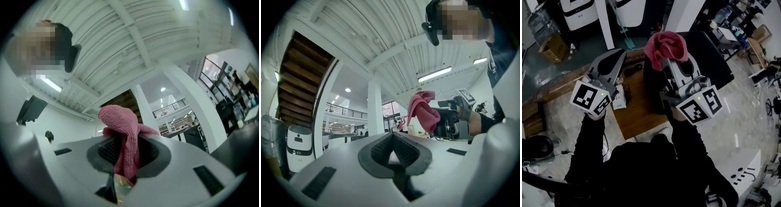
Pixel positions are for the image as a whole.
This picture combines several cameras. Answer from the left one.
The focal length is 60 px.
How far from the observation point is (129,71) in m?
1.531

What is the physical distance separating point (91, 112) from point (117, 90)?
5.532 feet

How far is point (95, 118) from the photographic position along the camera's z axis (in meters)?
2.686

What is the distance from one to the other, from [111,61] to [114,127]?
5.116 ft

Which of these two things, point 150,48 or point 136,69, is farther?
point 136,69

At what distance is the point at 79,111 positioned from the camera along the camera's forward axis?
2190 mm

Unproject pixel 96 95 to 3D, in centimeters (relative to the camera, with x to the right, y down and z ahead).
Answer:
(-101.9, -21.0, 178.0)

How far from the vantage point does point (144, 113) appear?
118.8cm

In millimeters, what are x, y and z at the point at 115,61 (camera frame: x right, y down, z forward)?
(-304, -954, 1248)

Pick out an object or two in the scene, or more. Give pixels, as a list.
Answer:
- cloth [126, 137]

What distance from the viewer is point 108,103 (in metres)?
2.158

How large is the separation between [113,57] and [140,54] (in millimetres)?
606

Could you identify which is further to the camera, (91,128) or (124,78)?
(91,128)

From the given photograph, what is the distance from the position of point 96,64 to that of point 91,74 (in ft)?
1.089

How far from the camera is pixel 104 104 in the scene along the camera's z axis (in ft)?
7.163

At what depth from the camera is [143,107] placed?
1246mm

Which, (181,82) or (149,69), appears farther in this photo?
(149,69)

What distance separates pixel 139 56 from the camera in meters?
1.230
